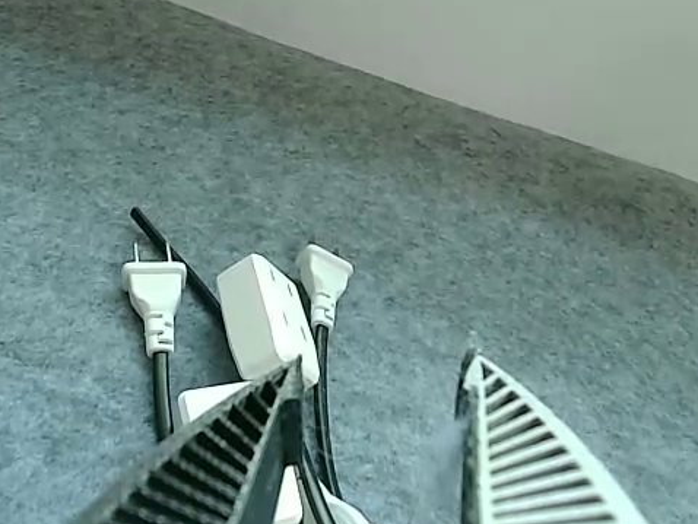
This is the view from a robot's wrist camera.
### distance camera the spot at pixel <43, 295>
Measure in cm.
23.3 cm

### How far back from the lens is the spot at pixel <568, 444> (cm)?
11.1 cm

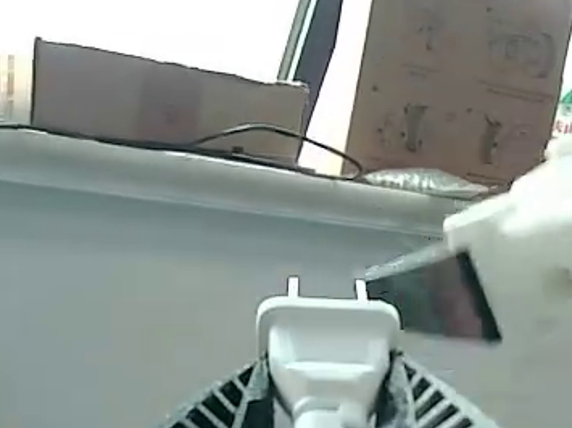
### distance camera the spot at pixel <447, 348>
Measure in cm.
56.7 cm

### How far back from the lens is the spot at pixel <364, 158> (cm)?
56.1 cm

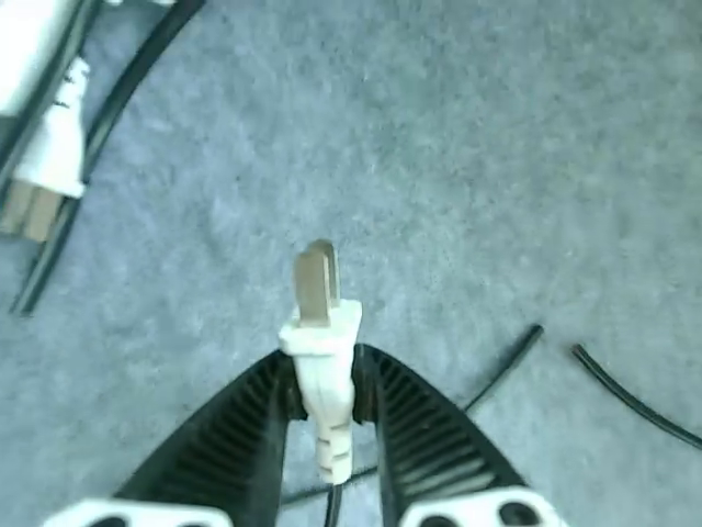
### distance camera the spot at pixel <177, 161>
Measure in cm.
16.1 cm

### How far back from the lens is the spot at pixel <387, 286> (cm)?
18.1 cm

